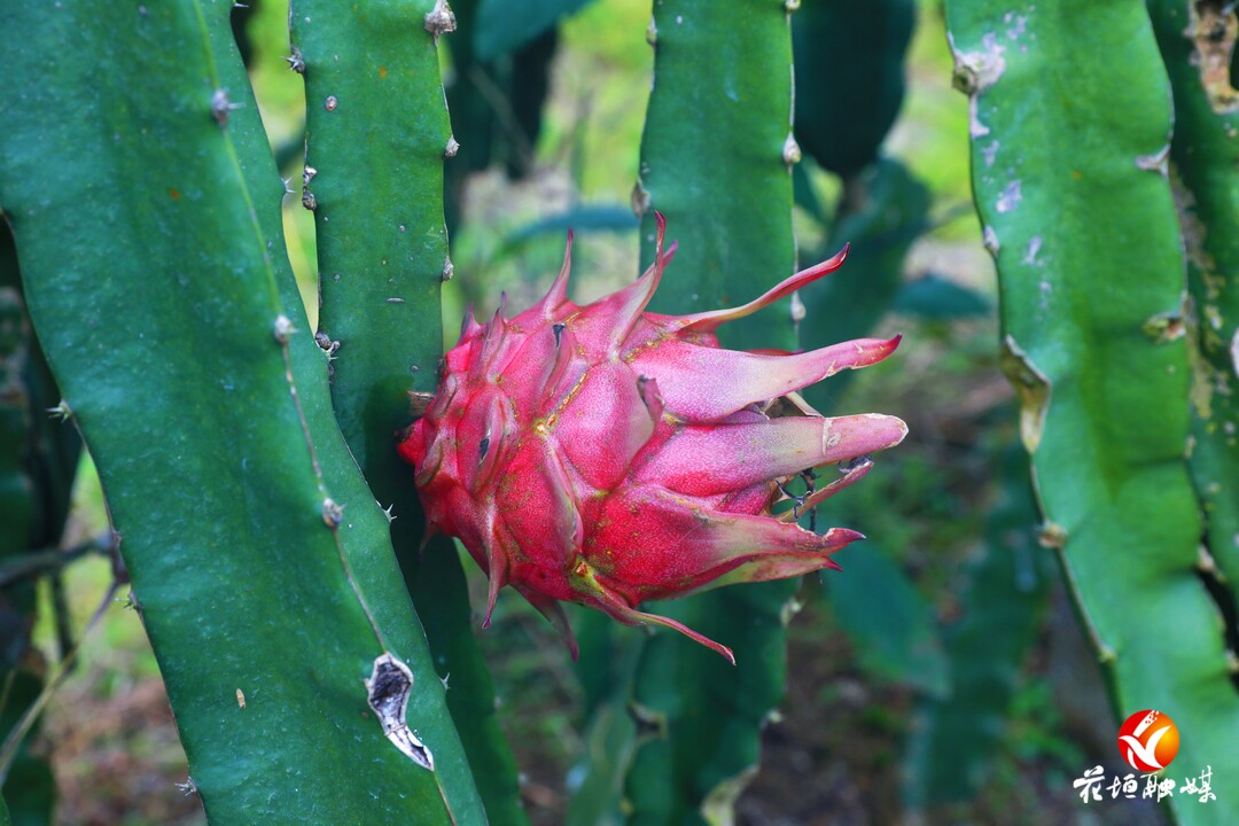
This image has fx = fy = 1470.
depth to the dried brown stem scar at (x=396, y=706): 0.41 metres.
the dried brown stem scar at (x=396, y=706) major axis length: 0.03 metres.
